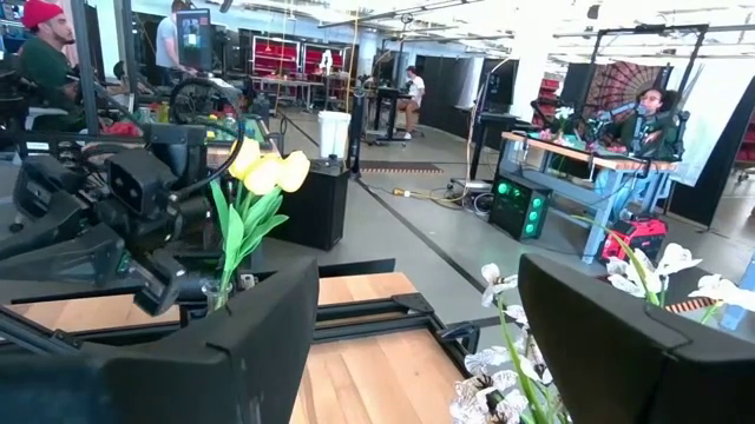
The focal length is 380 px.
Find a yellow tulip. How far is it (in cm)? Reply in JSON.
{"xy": [295, 171], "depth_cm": 43.6}
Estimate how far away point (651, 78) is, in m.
3.327
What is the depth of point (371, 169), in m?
4.608
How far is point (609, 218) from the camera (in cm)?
298.2
